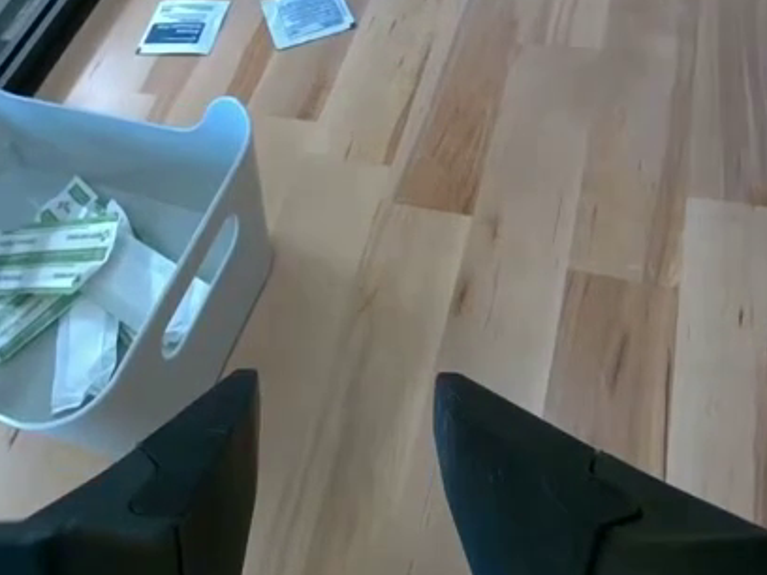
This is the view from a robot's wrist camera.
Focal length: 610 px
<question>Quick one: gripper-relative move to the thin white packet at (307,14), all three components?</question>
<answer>Left 0.8 centimeters / up 9.4 centimeters / forward 31.2 centimeters</answer>
